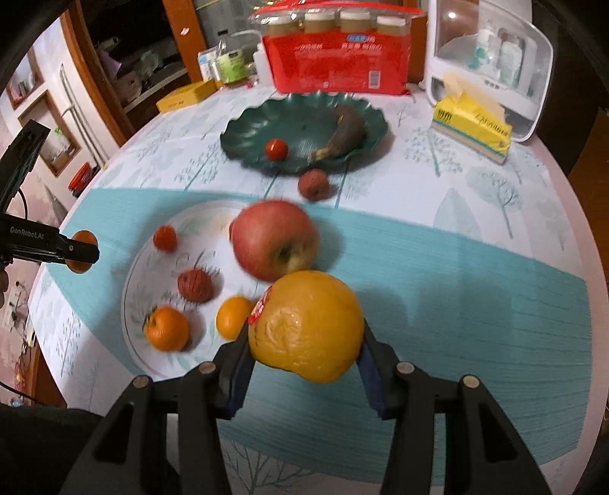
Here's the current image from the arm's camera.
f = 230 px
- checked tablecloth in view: false
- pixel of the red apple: x=274, y=239
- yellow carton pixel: x=187, y=97
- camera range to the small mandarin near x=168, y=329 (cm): 15
